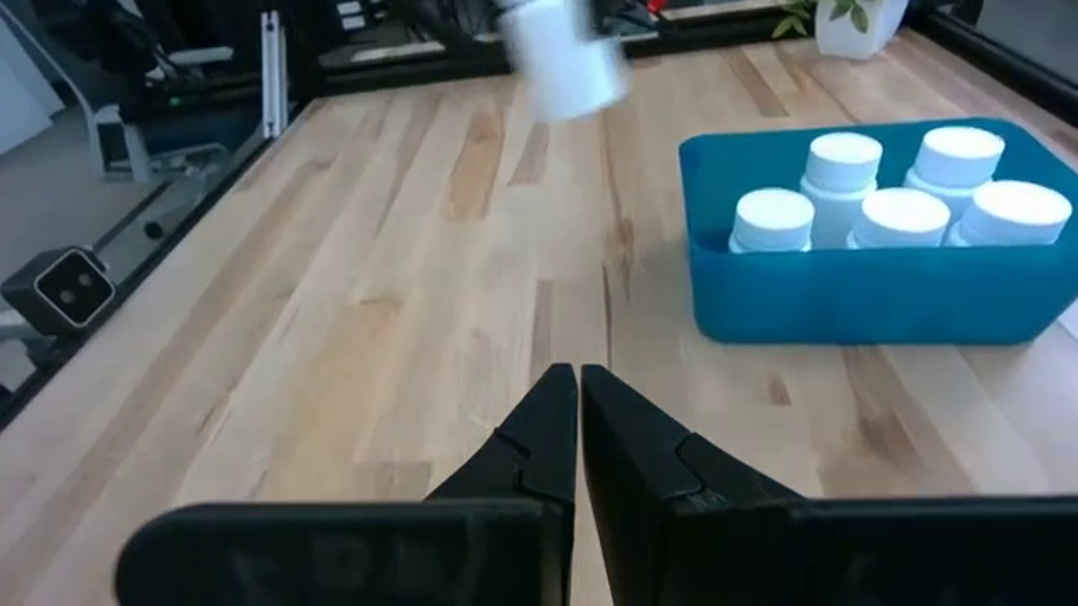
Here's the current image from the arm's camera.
<question>Pushing the teal basket at 893,295 from its left side in the image, would it travel toward the edge or the middle of the photo?</question>
<answer>The edge.</answer>
<question>Poking the round white cap at 772,221 so it moves away from the image's vertical centre line: right or left side?</question>
<answer>Left.</answer>
